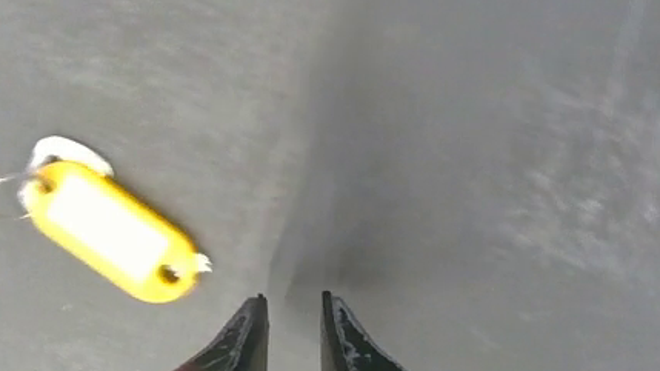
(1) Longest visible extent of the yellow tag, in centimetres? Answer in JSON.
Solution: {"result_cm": 4.9}
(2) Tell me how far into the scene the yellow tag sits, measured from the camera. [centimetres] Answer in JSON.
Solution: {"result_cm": 15.5}
